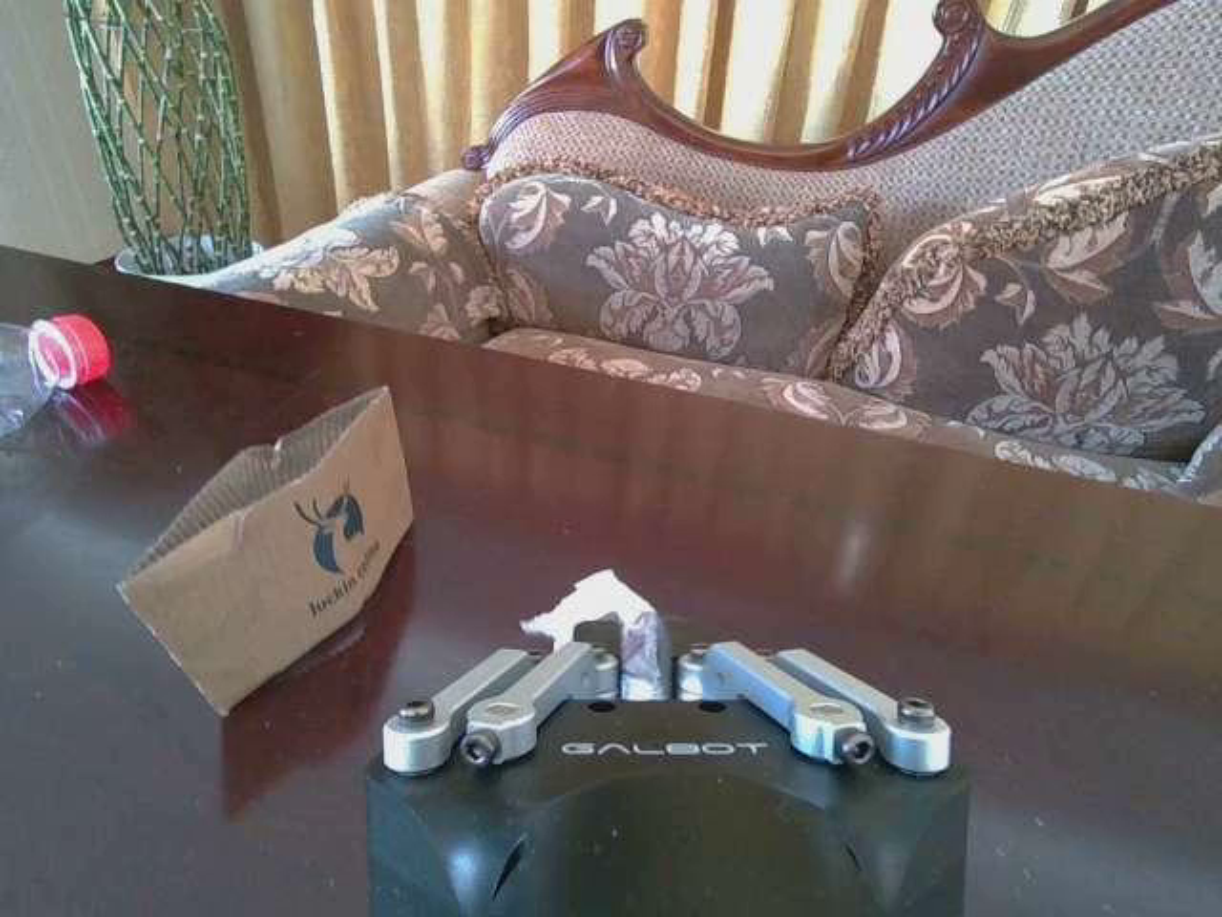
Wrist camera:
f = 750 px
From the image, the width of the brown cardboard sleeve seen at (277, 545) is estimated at 62 mm.
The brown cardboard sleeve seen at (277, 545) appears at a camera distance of 217 mm.
